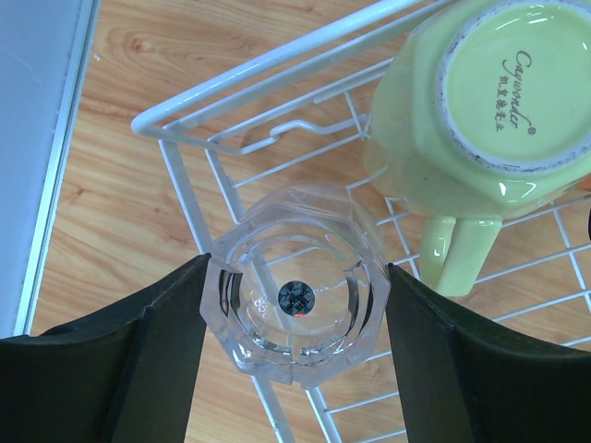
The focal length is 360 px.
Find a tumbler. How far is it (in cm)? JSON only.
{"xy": [294, 300], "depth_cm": 13.3}
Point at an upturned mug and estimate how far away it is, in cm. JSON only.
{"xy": [480, 101], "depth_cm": 9.8}
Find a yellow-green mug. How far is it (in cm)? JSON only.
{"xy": [462, 120], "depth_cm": 9.9}
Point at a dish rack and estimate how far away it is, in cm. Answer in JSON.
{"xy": [268, 67], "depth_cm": 11.9}
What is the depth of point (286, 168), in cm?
26.5
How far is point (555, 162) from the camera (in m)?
0.096
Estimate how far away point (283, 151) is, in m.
0.263
